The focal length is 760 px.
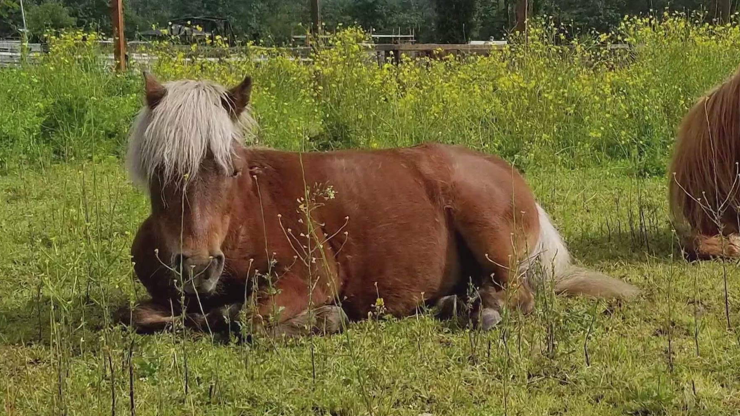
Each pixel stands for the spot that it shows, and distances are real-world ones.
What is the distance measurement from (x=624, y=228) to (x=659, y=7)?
44408 mm

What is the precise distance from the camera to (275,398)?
327 cm

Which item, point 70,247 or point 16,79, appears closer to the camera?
point 70,247

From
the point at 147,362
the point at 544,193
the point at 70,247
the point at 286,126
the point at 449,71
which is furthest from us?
the point at 449,71

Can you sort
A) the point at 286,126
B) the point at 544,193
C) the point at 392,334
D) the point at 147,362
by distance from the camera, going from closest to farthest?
the point at 147,362, the point at 392,334, the point at 544,193, the point at 286,126

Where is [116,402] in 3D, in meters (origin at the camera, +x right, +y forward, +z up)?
(-1.04, 3.12, -0.79)

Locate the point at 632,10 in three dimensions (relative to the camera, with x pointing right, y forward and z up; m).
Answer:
(18.03, 52.01, 13.58)

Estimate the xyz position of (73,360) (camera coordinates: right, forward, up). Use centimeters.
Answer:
(-142, 367, -73)

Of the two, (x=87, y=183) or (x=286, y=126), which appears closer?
(x=87, y=183)

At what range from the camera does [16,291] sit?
5025mm

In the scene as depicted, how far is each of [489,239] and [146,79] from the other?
2.20 m

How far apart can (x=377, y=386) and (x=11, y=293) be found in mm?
2858

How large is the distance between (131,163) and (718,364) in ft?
10.1

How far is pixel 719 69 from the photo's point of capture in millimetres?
10444

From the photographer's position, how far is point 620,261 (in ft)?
18.7

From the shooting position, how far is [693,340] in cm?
398

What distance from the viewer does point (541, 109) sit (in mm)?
10194

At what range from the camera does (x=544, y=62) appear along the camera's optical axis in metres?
10.9

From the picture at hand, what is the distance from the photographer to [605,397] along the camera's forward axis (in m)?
3.35

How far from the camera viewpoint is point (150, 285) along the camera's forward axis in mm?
4250

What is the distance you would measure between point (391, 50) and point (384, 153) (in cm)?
1015

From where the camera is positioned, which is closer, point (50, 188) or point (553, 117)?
point (50, 188)

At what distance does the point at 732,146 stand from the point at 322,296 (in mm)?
3478
